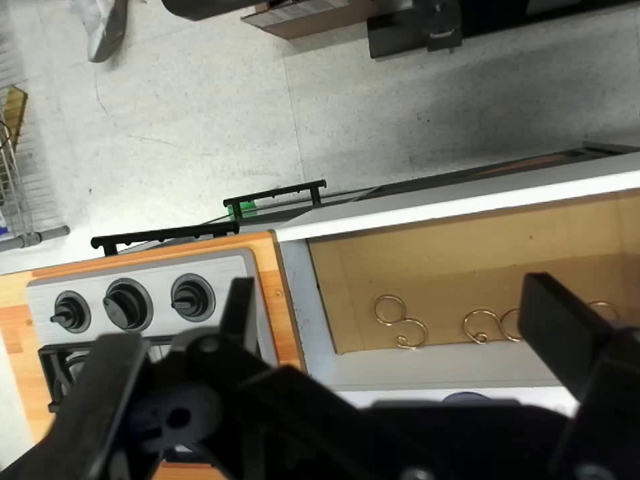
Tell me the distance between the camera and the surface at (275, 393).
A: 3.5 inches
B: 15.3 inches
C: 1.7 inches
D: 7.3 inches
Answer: A
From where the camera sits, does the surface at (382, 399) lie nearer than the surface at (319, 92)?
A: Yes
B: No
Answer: A
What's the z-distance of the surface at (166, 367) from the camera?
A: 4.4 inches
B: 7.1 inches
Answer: A
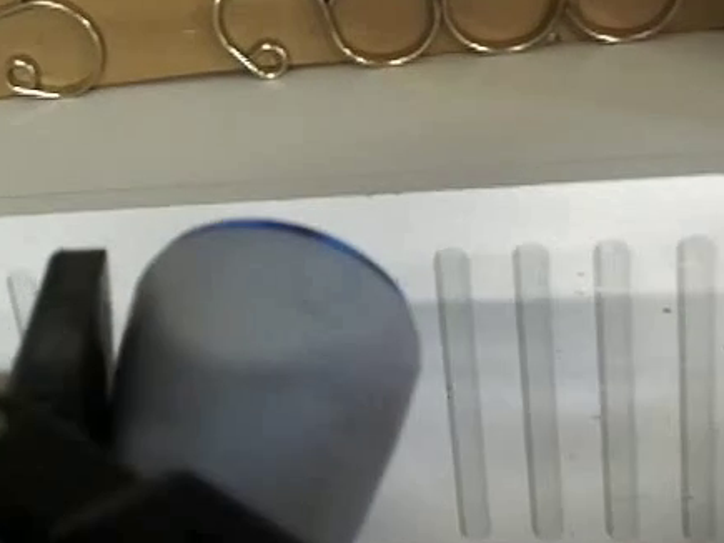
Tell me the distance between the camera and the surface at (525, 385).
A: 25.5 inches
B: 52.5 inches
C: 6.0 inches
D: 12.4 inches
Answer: D
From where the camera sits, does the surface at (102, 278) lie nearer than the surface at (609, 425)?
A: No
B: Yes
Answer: B
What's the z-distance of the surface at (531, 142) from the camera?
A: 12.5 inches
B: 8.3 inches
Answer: A
